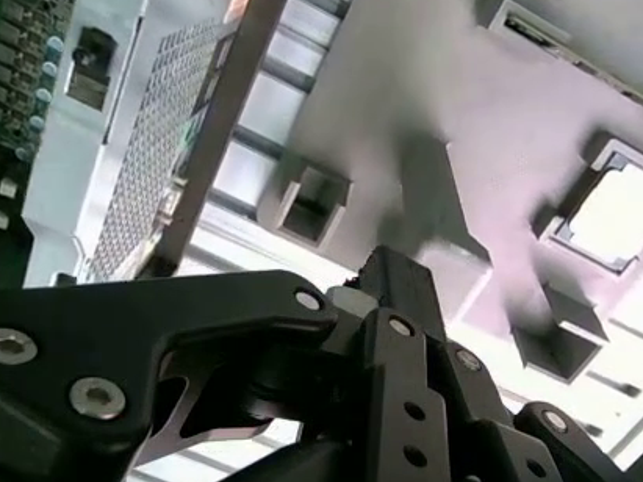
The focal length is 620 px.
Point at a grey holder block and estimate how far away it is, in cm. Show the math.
Position in the image: (562, 354)
Opposite edges: (537, 368), (583, 303)
Apparent size = √((583 - 537)² + (368 - 303)²) = 80 px
Actual size ≈ 4.7 cm
Distance = focal length × actual size / apparent size = 620 × 4.7 / 80 = 36.4 cm
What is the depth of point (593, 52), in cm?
30.2
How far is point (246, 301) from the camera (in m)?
0.108
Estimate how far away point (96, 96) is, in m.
0.164
